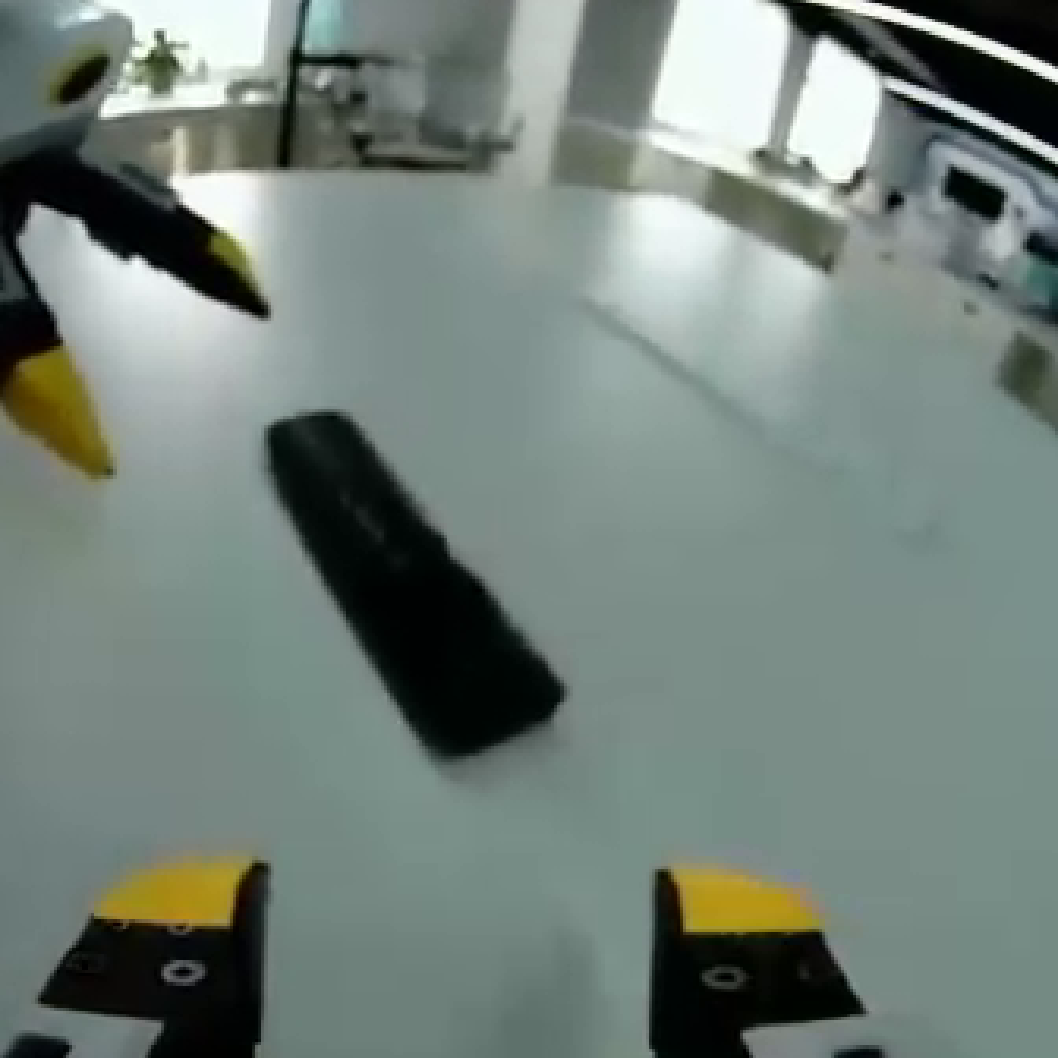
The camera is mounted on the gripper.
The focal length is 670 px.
I'm about to grab the long black remote control. How wide is it?
A. 38 mm
B. 74 mm
C. 143 mm
Answer: A
What's the length of the vector from the potted green plant located at x=155, y=67 to the long black remote control located at x=464, y=678?
A. 4849 mm
B. 3069 mm
Answer: B
camera to the potted green plant located at x=155, y=67 distance pls
A. 4559 mm
B. 2078 mm
C. 947 mm
D. 432 mm
Answer: B
